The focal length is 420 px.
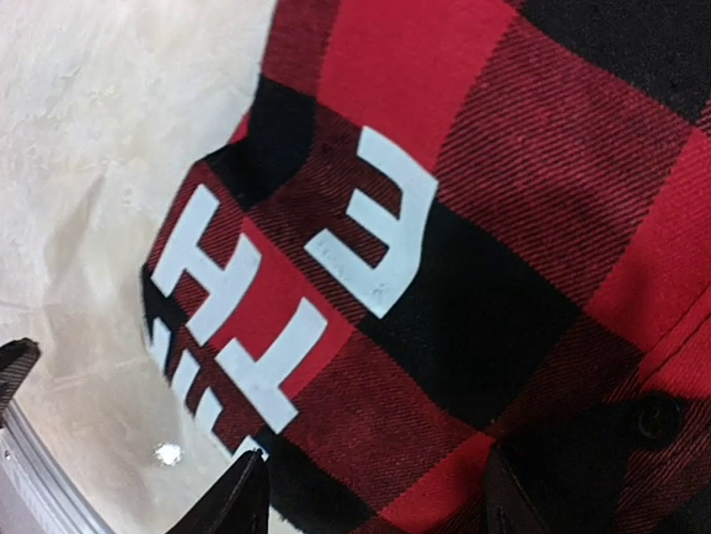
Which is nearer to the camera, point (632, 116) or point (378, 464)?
point (632, 116)

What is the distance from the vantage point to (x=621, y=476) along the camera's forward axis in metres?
0.07

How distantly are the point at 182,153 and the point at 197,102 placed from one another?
0.02 meters

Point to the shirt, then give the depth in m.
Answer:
[495,183], 0.078 m

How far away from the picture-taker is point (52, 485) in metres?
0.25

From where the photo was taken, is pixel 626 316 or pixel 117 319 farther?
pixel 117 319

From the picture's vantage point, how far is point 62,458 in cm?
23.1

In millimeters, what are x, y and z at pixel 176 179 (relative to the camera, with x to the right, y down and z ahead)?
(-74, -36, 161)

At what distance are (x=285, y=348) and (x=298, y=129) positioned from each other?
6.0 cm

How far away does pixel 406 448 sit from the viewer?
0.10 meters

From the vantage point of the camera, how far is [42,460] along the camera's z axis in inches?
9.85

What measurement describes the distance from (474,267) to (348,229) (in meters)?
0.03

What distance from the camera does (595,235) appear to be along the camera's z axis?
0.07m

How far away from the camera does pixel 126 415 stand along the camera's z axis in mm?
187

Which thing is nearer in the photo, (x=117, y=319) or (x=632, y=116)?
(x=632, y=116)

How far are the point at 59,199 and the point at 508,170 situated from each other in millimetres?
244

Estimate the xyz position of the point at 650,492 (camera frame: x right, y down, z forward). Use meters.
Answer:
(0.059, 0.047, 0.062)

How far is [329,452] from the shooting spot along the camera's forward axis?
109 millimetres
